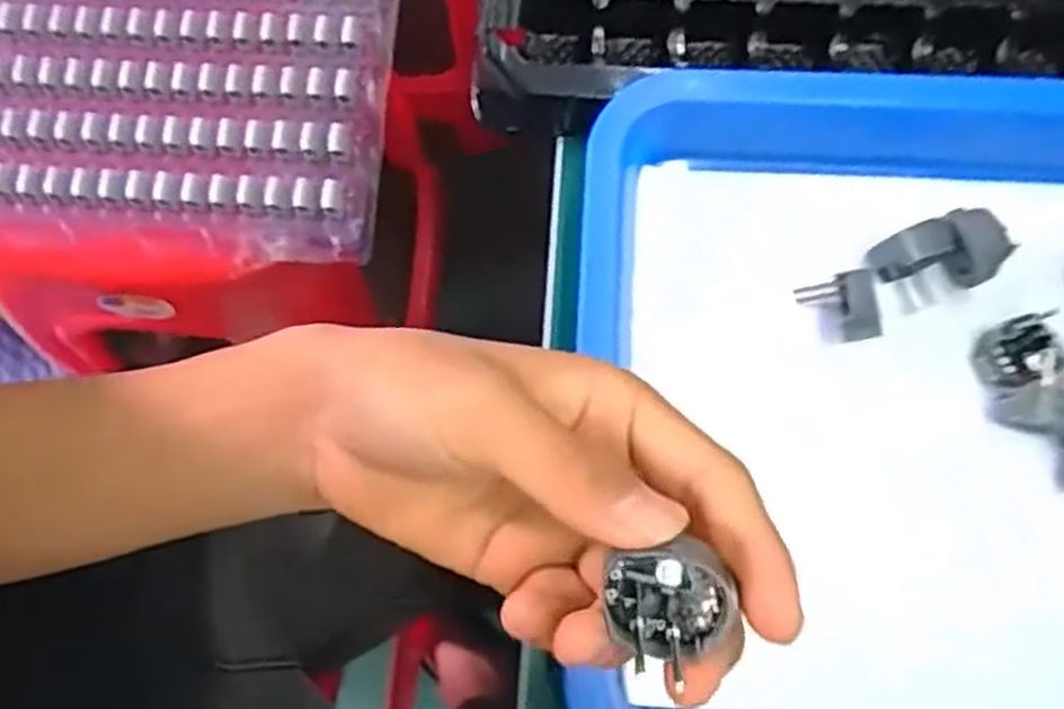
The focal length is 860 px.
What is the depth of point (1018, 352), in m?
0.316
